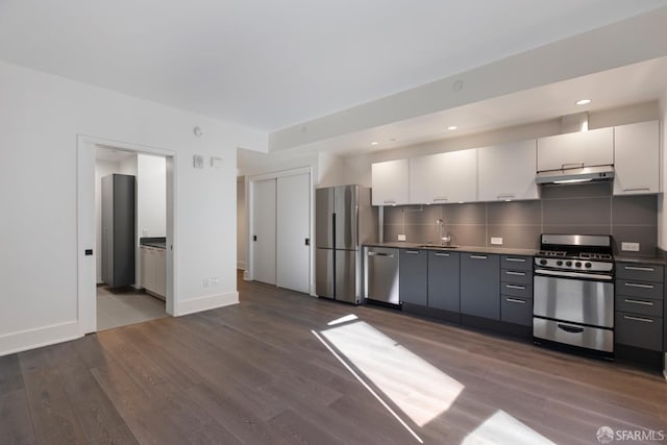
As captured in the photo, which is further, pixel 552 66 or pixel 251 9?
pixel 552 66

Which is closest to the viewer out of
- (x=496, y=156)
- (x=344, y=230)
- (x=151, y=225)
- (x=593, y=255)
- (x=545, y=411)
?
(x=545, y=411)

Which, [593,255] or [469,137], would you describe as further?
[469,137]

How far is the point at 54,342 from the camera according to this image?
3096 mm

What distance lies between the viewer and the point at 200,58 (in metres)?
2.83

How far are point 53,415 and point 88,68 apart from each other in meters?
3.09

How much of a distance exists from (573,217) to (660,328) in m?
1.31

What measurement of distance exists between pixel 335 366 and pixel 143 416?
4.74 ft

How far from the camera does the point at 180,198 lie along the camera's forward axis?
413 centimetres

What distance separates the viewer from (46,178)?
3.09 meters

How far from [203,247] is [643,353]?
16.6ft

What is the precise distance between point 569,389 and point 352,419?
5.68 ft

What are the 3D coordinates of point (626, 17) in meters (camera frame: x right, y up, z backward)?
(2.20, 1.54, -2.23)

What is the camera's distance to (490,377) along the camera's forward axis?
2467mm

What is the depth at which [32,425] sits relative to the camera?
1.87 m

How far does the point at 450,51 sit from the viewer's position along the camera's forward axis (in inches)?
106

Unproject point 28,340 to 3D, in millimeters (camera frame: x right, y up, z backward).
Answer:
(-3034, -1172, -2965)

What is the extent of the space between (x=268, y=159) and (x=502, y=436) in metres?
5.24

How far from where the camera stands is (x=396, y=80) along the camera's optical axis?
10.7 feet

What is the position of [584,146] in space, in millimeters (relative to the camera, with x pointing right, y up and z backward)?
(2628, 798, -3123)

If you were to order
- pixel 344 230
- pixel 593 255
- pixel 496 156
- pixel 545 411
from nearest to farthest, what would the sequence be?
1. pixel 545 411
2. pixel 593 255
3. pixel 496 156
4. pixel 344 230

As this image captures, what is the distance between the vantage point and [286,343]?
3.16 metres

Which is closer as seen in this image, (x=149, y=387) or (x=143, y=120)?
(x=149, y=387)
